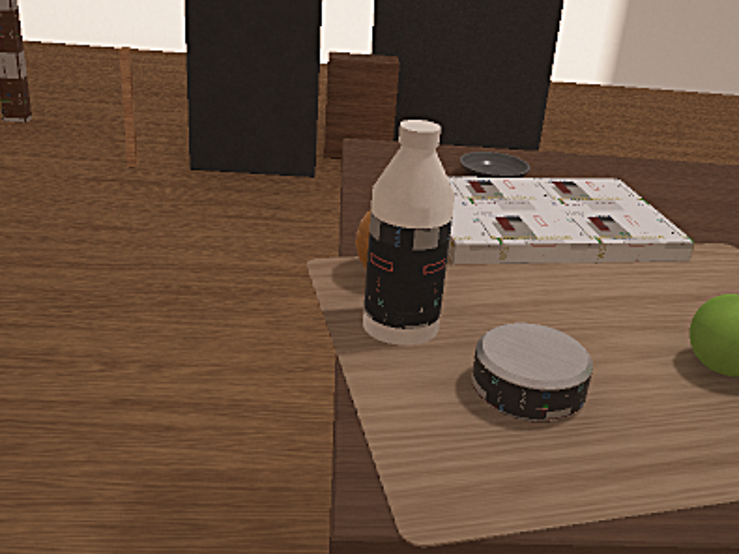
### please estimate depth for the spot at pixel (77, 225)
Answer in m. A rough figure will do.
2.68 meters.

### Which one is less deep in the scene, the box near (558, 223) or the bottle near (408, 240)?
The bottle.

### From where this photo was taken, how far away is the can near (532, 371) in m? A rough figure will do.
0.55 meters.

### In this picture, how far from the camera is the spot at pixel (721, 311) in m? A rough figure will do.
0.61 meters.

